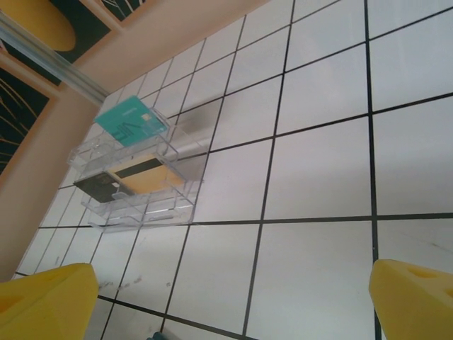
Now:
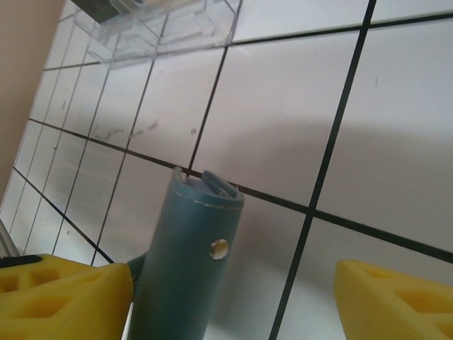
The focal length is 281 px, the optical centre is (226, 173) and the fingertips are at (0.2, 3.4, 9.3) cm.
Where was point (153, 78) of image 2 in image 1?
[139, 243]
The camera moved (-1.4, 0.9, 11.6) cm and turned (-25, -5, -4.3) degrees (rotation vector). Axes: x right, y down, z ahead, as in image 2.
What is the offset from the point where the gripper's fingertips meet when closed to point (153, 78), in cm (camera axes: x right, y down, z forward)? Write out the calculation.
Same point in image 1: (139, 243)
Lens distortion: small
Corrected for the turn = (139, 243) rotated by (25, 5, 4.3) degrees = (166, 113)
Shift in y = 113 - 78 = 35 px
Pixels from centre = 113 - 173 = -60 px
Depth = (focal length * move down - pixels from centre * move ahead) / shift = (281 * 0.9 - (-60) * 11.6) / 35 = (252.9 - (-696)) / 35 = 948.9 / 35 = 27.1 cm
Right of the camera = (x - centre x) * depth / focal length = (153 - 226) * 27.1 / 281 = -7.0 cm
Down from the camera = (y - centre y) * depth / focal length = (78 - 173) * 27.1 / 281 = -9.2 cm
Offset = (right, down, depth) - fingertips = (-7.0, -9.2, 27.1) - (0.2, 3.4, 9.3) = (-7.2, -12.6, 17.8) cm
Between the fingers? no
